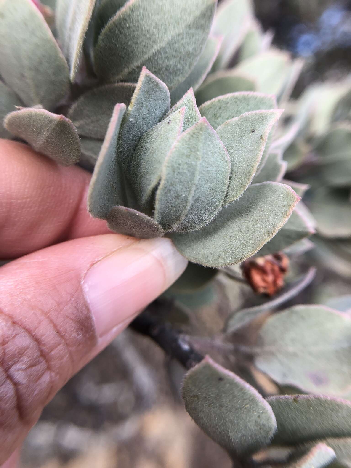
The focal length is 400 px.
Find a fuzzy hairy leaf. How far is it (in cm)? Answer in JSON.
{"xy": [239, 227], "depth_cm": 5.4}
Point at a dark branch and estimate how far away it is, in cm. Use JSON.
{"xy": [166, 339], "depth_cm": 8.4}
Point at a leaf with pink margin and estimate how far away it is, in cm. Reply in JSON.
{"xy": [107, 171], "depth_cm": 4.9}
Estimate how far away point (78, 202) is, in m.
0.079
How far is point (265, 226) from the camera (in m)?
0.051
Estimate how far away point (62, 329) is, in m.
0.065
